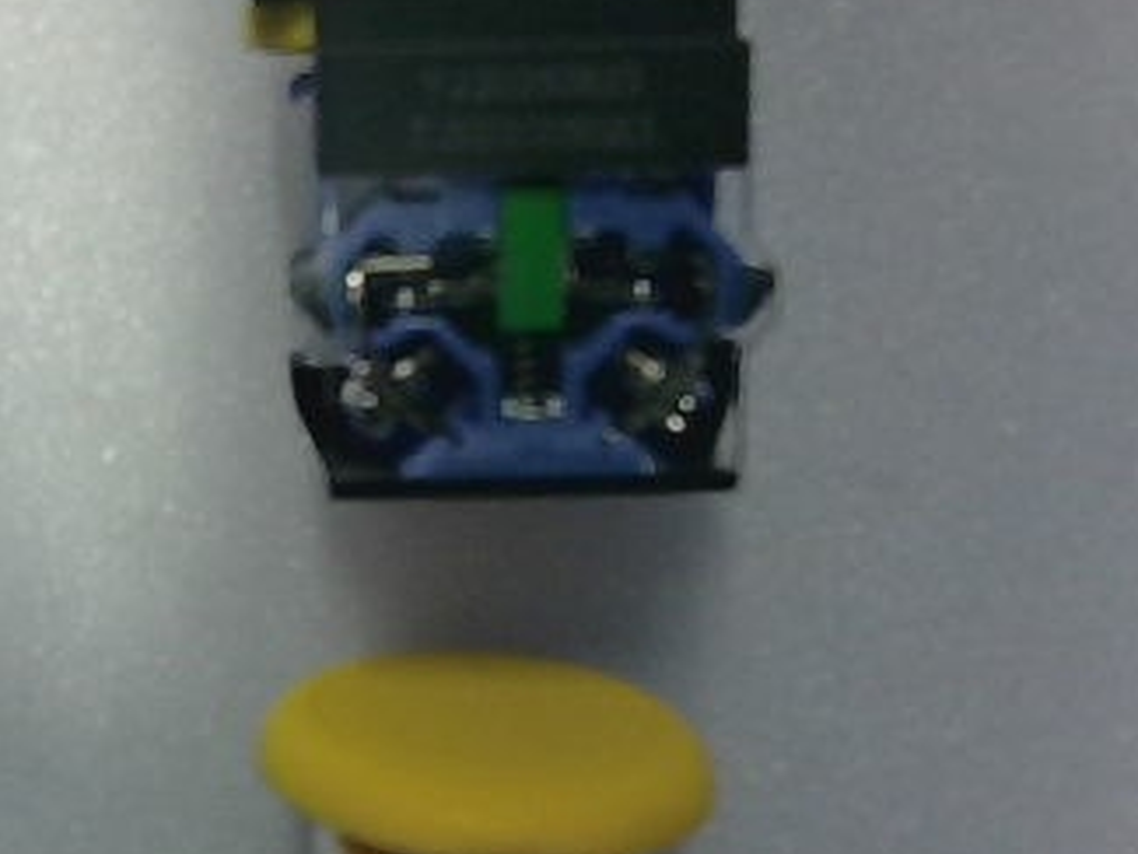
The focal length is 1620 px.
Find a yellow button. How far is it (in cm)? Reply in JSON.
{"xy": [488, 761], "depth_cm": 13.3}
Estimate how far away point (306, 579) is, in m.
0.157
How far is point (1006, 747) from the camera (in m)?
0.160
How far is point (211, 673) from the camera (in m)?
0.159
